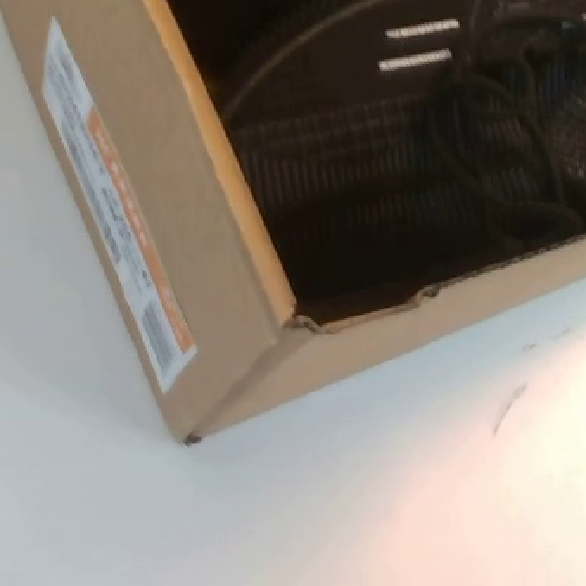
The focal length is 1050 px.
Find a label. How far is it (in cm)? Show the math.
Pixel: (116, 206)
Edge pixels: (47, 42), (179, 373)
Size in the image = √((179 - 47)² + (373 - 42)²) = 356 px
True size ≈ 10.8 cm
Depth = focal length × true size / size in the image = 1050 × 10.8 / 356 = 31.9 cm
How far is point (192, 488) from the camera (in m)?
0.337
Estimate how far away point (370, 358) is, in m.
0.338
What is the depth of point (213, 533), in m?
0.334
